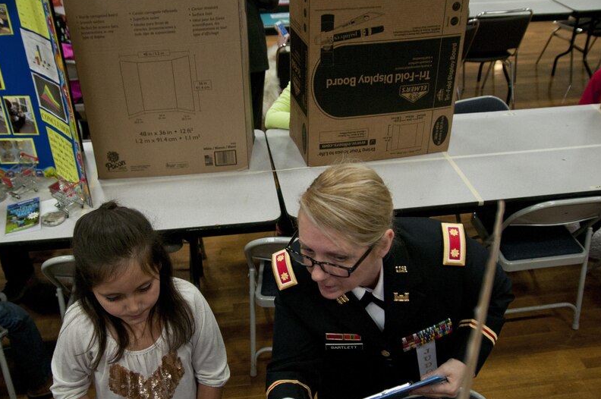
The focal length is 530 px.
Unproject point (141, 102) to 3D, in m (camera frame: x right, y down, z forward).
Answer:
(-0.62, -0.38, 2.01)

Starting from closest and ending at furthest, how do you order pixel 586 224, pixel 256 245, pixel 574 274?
pixel 256 245, pixel 586 224, pixel 574 274

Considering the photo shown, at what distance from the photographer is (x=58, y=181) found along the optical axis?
7.12 ft

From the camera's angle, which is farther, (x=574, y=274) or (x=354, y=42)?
(x=574, y=274)

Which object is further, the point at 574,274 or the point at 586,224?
the point at 574,274

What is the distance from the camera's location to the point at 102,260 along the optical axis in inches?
44.5

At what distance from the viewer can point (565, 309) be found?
2640mm

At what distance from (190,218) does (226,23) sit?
733 mm

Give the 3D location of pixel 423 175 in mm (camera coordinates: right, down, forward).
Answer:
(517, -101, 2265)

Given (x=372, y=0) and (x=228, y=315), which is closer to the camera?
(x=372, y=0)

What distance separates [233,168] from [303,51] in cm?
58

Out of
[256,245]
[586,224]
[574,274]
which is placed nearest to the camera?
[256,245]

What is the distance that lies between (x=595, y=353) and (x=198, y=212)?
185cm

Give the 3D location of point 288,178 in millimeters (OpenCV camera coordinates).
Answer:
(-52, -89, 2239)

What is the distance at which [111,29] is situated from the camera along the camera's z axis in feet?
6.03

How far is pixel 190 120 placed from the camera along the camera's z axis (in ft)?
6.89

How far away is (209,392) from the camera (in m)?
1.37

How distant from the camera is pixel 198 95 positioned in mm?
2035

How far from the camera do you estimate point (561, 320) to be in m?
2.59

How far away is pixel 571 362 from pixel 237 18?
79.3 inches

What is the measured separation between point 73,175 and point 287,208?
0.86 meters

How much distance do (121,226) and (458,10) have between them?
5.01ft

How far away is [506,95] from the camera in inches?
189
